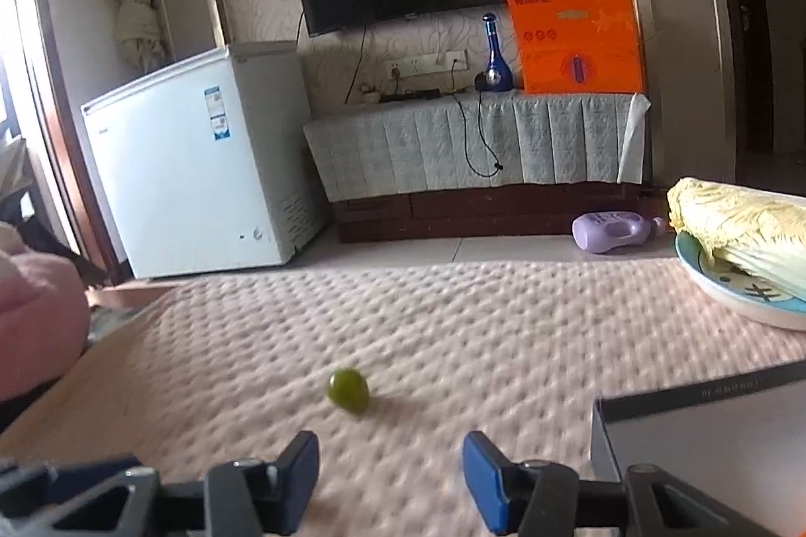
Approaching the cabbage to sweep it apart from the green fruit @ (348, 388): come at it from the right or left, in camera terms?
left
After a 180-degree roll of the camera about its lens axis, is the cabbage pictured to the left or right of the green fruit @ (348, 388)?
left
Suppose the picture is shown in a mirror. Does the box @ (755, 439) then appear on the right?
no
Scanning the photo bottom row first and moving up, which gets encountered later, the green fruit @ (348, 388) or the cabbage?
the cabbage
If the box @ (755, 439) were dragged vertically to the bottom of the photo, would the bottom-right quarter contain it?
yes
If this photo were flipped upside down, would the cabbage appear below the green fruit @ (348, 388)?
yes
